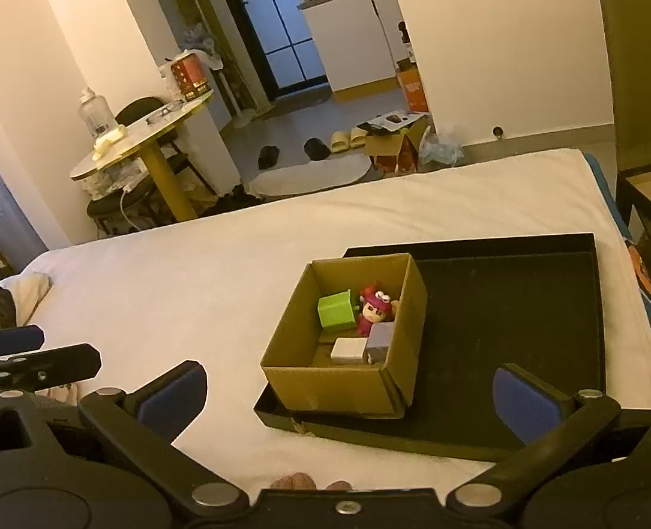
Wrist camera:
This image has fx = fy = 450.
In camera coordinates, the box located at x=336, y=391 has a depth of 0.48 metres.
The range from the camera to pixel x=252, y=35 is 3.35 metres.
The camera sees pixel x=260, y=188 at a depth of 2.29 metres.
